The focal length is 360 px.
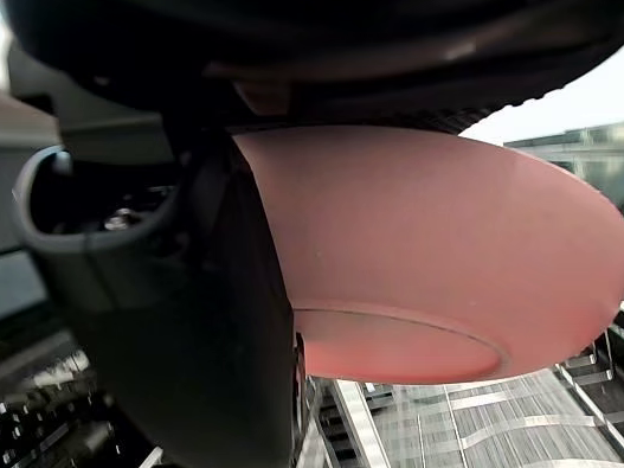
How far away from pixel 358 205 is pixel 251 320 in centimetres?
3.6

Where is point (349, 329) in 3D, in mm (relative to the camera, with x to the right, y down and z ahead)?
(14, 34, 127)

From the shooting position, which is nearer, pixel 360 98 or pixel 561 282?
pixel 360 98

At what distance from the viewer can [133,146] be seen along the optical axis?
5.4 centimetres

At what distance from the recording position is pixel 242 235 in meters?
0.061

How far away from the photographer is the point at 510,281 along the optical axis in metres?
0.087

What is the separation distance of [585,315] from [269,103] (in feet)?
0.341

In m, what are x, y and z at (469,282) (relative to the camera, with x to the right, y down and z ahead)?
(0.039, 0.012, 0.086)

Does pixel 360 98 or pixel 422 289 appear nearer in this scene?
pixel 360 98

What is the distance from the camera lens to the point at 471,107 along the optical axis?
62mm

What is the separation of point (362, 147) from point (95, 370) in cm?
6.6

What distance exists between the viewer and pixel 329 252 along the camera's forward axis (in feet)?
0.273

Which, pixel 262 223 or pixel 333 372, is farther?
pixel 333 372

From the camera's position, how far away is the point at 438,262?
8.4 centimetres

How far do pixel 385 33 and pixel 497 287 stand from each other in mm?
68

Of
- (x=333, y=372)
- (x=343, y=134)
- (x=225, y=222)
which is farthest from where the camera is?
(x=333, y=372)

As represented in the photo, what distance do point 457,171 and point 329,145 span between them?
3.0 centimetres

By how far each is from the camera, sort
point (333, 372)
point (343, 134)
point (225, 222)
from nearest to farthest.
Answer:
point (225, 222) → point (343, 134) → point (333, 372)

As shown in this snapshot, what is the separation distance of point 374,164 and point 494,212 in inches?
1.19

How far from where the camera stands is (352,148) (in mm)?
80

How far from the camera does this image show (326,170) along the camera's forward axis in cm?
8.0

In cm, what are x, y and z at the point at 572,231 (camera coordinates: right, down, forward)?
(6.5, -0.1, 8.6)

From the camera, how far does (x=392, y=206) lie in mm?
82
